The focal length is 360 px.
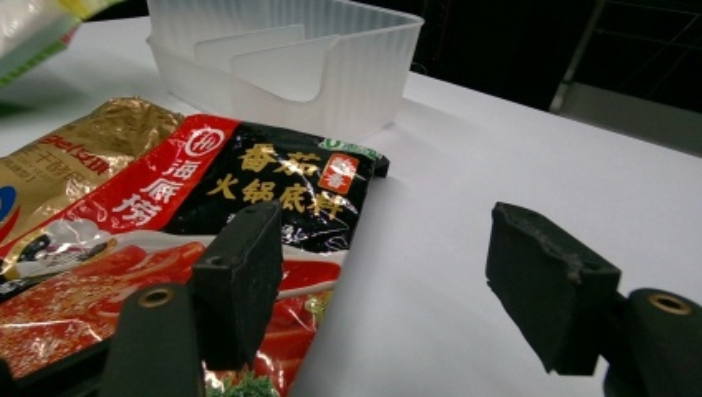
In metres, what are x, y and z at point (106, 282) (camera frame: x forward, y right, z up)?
(0.138, -0.094, -0.032)

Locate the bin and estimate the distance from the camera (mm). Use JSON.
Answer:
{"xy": [290, 57], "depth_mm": 313}

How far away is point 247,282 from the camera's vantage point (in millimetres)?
73

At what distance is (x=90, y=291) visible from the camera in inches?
5.19

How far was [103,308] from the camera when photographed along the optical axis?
4.93 inches

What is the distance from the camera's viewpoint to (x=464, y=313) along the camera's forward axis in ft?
0.59

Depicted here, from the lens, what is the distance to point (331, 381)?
0.15 meters

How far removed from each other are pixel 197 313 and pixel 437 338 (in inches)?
5.09

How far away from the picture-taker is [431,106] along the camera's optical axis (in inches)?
15.11

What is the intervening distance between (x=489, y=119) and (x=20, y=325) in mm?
375

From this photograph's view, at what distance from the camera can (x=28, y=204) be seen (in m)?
0.19

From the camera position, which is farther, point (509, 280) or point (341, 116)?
point (341, 116)

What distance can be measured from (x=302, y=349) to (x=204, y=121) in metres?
0.18

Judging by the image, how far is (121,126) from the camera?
0.25 m

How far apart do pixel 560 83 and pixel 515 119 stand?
4.339 ft

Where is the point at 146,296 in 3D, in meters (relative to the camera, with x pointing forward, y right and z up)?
(0.066, -0.038, -0.018)

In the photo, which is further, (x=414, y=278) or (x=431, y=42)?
(x=431, y=42)

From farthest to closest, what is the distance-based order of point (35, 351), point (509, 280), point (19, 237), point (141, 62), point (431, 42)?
1. point (431, 42)
2. point (141, 62)
3. point (19, 237)
4. point (35, 351)
5. point (509, 280)
